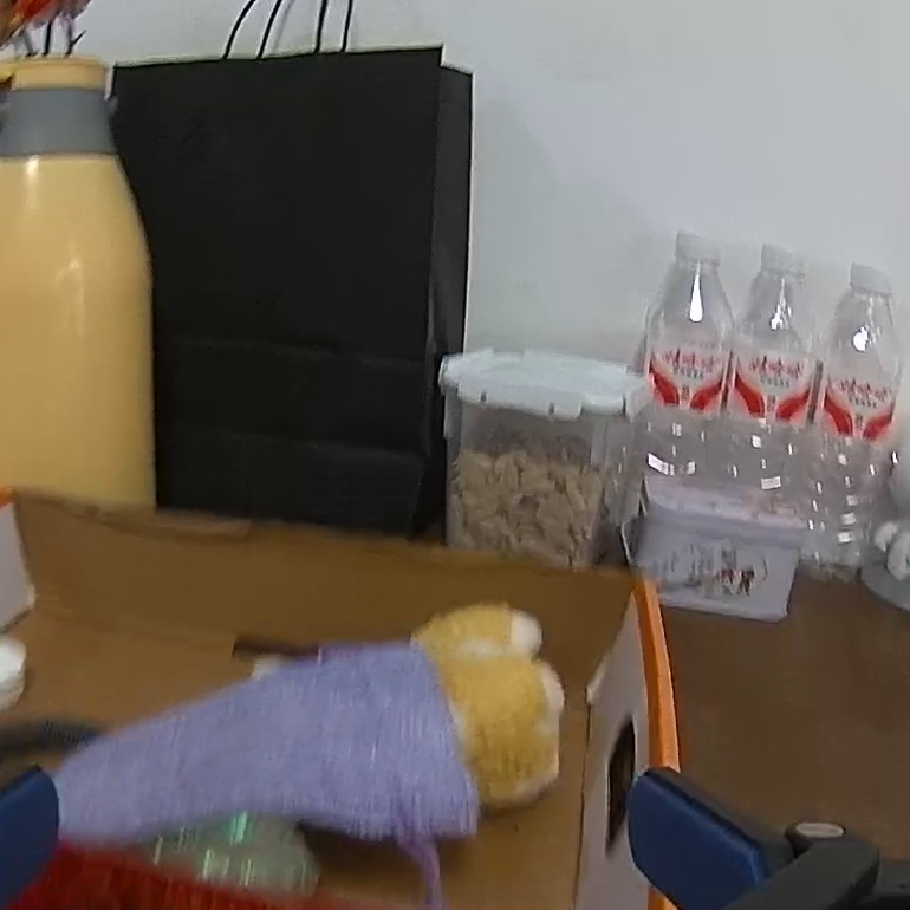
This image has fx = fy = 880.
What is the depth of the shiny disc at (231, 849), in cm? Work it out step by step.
True size ≈ 4.7 cm
Edges: (156, 838), (315, 862)
Apparent size = √((315 - 156)² + (862 - 838)²) = 161 px
Distance from the camera = focal length · true size / apparent size = 880 · 4.7 / 161 = 25.7 cm
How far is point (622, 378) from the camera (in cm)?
53.7
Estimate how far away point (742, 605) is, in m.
0.511
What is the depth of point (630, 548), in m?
0.545
